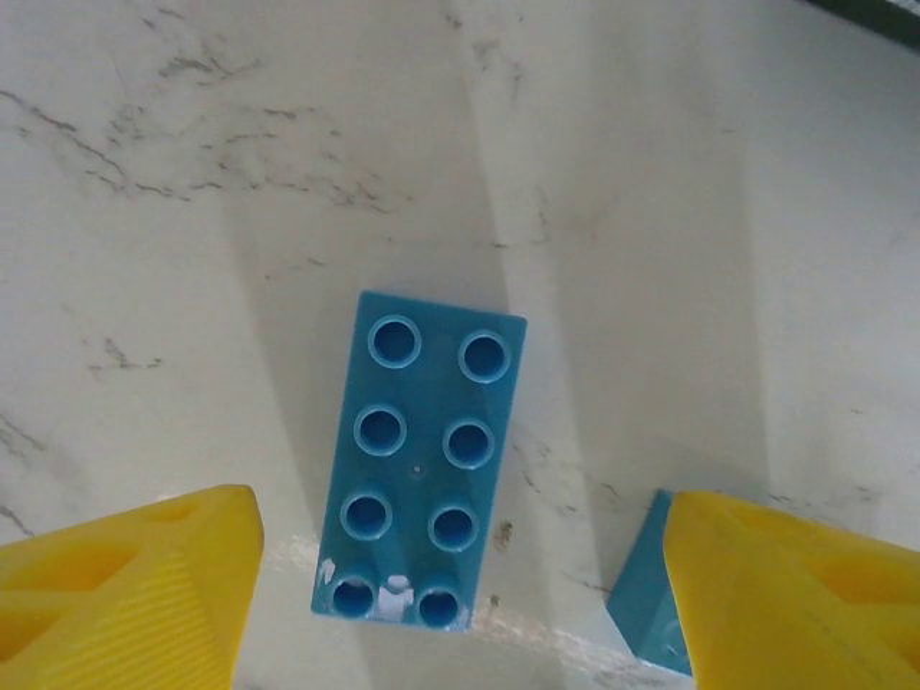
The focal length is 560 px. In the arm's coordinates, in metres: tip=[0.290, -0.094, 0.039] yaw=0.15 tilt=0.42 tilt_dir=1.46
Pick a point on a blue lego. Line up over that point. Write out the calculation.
Blue lego: at (433, 367)
Going straight down, the gripper lands at: (458, 497)
Error right in the picture ≈ -0.004 m
Error up in the picture ≈ 0.025 m
Picture right, in the arm's axes = (cos(yaw), sin(yaw)) = (cos(0.15), sin(0.15)) = (0.989, 0.149)
Picture up, in the arm's axes = (-sin(yaw), cos(yaw)) = (-0.149, 0.989)
Move = error right * picture right + error up * picture up = -0.004 * (0.989, 0.149) + 0.025 * (-0.149, 0.989) = (-0.008, 0.024) m
Goal = tip + move = (0.290, -0.094) + (-0.008, 0.024) = (0.282, -0.070) m
Distance to move = sqrt((-0.008)^2 + 0.024^2) = 0.025 m
Lined up already (within 0.02 m)? 0.025 >= 0.02, so no
